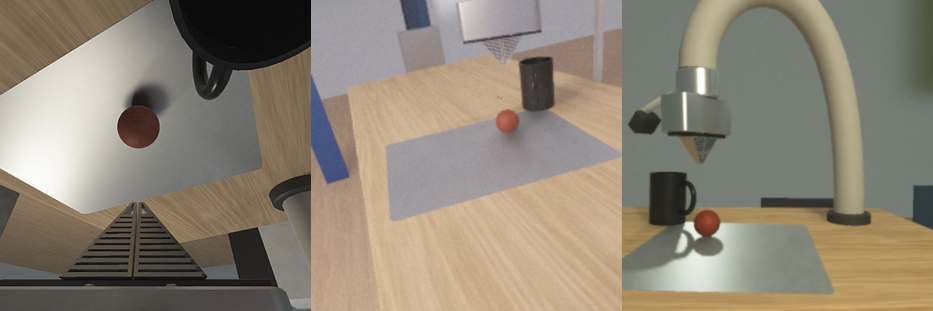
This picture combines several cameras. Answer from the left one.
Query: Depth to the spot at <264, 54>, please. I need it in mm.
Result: 90 millimetres
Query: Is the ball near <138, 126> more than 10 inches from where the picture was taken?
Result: No
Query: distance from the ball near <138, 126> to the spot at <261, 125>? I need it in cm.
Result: 14.7 centimetres
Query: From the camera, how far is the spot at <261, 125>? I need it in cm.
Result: 24.4 centimetres
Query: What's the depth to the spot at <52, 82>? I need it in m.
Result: 0.194 metres
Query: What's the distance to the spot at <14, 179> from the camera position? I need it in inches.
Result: 12.4 inches
